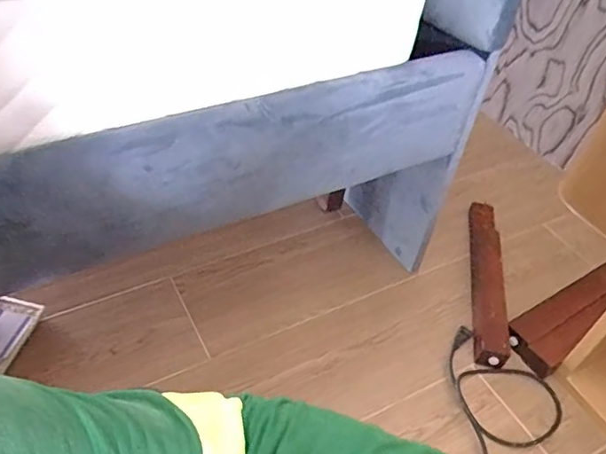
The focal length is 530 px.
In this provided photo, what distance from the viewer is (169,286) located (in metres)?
0.977

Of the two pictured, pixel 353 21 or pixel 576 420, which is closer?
pixel 353 21

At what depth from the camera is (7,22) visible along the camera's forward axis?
481 millimetres

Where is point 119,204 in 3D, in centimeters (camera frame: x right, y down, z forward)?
(-19.2, -2.4, 54.1)

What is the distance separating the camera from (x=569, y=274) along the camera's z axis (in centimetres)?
109.6

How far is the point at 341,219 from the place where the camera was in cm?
116.4

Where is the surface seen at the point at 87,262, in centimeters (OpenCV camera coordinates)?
(-24.3, 4.0, 58.2)

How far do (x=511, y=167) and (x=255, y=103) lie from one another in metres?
0.967

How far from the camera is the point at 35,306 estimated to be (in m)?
0.904

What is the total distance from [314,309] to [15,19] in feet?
2.205

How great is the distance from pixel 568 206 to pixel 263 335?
79.2cm

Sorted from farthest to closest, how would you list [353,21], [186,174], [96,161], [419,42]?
1. [419,42]
2. [353,21]
3. [186,174]
4. [96,161]

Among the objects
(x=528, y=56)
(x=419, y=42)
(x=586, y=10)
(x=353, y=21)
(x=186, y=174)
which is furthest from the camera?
(x=528, y=56)

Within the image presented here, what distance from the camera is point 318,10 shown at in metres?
0.600

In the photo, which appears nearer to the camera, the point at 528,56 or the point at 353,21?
the point at 353,21

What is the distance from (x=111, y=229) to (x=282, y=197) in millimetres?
221

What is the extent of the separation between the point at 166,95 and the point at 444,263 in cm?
63.6

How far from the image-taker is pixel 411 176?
3.089 feet

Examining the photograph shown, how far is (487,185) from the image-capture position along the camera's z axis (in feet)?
4.307

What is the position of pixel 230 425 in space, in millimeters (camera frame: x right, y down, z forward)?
(-47, 128, 339)

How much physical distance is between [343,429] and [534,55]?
4.387 ft

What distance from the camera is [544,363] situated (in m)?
0.924
